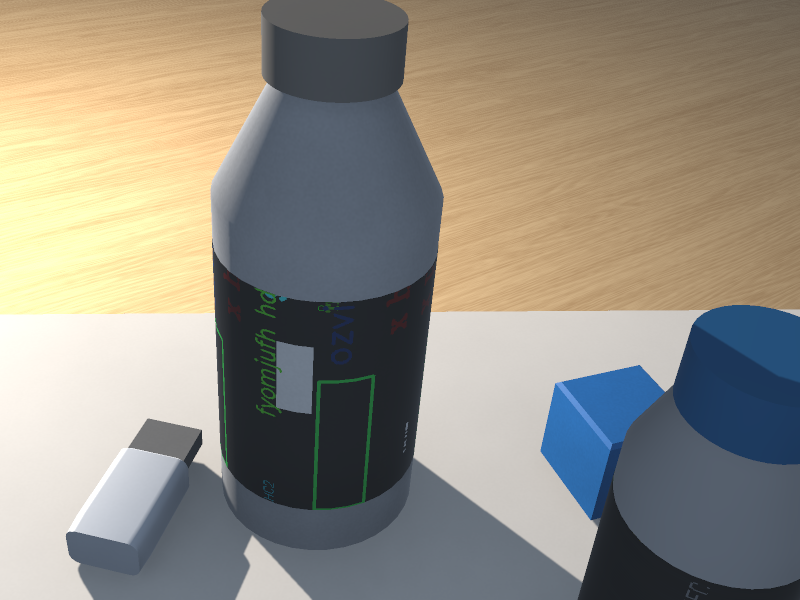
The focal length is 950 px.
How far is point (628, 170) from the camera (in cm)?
118.5
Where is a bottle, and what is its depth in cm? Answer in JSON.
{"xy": [323, 279], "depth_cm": 19.8}
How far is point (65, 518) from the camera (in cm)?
24.8
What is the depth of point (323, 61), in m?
0.183
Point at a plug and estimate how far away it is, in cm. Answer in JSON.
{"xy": [135, 499], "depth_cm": 24.0}
